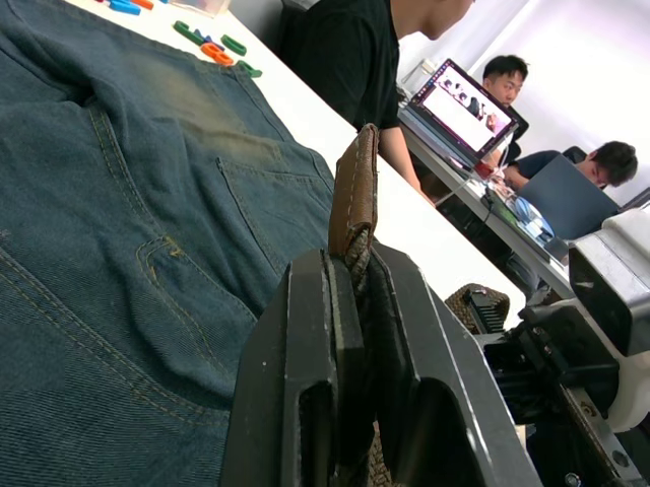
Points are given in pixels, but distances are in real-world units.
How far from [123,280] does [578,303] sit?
0.735 feet

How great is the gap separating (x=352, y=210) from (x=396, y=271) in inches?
0.64

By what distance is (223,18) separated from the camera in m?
0.724

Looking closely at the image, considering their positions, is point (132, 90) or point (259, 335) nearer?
point (259, 335)

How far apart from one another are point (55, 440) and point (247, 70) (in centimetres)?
53.9

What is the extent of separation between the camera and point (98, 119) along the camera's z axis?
26.6 cm

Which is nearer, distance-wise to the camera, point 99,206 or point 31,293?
point 31,293

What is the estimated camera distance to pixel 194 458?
0.168 m

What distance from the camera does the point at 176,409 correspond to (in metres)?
0.178

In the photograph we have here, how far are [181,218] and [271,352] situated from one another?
22.2 cm

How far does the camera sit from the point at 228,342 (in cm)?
21.7

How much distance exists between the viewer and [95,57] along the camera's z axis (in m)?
0.341

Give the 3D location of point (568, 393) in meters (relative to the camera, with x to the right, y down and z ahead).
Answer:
(0.102, 0.063, 0.163)

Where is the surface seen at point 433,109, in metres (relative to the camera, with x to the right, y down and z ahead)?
(0.433, -0.524, 1.567)

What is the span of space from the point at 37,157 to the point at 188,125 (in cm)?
13.8

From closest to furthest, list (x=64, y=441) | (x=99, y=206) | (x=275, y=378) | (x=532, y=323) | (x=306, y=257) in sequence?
(x=275, y=378)
(x=306, y=257)
(x=64, y=441)
(x=532, y=323)
(x=99, y=206)

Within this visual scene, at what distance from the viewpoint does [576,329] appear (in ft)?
0.574

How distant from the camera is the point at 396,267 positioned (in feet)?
0.249

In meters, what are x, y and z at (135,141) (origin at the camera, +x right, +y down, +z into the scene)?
(-0.130, -0.069, 0.273)

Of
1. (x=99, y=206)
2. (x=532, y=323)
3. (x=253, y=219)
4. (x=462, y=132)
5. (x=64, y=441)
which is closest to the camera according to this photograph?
(x=64, y=441)

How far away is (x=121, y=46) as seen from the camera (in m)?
0.393

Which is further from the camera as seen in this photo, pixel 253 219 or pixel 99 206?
pixel 253 219

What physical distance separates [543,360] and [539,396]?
16 millimetres
